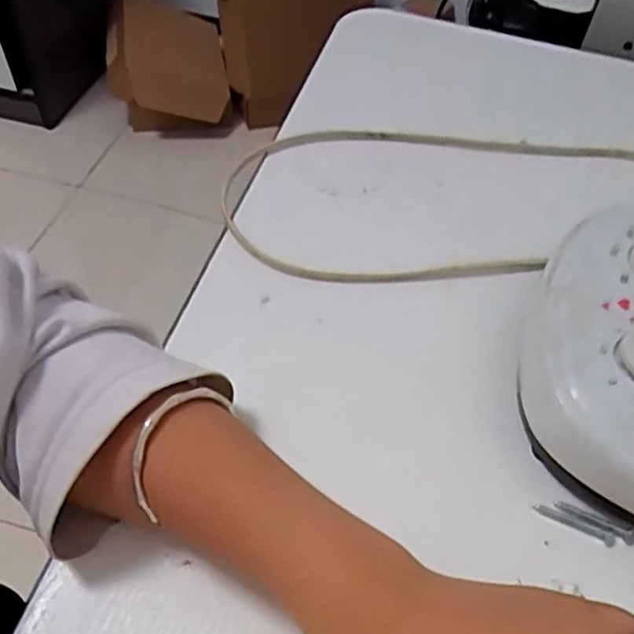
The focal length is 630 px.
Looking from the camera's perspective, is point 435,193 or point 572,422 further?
point 435,193

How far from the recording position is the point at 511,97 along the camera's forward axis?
0.541m

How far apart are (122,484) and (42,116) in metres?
1.562

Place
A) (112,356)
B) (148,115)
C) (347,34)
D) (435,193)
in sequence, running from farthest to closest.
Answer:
(148,115) → (347,34) → (435,193) → (112,356)

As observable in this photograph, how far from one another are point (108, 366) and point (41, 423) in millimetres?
33

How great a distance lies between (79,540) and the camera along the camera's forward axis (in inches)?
9.73

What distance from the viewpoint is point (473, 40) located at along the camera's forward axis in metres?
0.537

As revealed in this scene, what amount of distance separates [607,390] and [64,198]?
1.481 metres

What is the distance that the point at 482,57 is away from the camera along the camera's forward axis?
0.537m

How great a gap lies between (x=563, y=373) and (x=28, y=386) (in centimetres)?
22.0

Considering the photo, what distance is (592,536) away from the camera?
0.269 m

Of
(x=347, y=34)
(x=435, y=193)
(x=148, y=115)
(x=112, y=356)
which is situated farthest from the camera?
(x=148, y=115)

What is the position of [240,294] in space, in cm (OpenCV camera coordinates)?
(-4.2, -1.0, 34.8)

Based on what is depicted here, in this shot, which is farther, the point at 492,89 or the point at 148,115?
the point at 148,115

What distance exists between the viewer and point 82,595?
23.9 cm

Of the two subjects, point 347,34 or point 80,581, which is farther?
point 347,34

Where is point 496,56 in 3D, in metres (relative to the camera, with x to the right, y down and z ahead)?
(0.142, -0.202, 0.539)

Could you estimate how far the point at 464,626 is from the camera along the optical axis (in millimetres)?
186

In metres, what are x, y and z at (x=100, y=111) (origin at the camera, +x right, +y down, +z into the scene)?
(-0.510, -0.467, 1.582)

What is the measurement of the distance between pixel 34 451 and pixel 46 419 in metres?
0.013

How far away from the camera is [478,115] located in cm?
54.0

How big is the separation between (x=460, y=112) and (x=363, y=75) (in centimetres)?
8.5

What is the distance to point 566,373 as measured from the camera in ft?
0.889
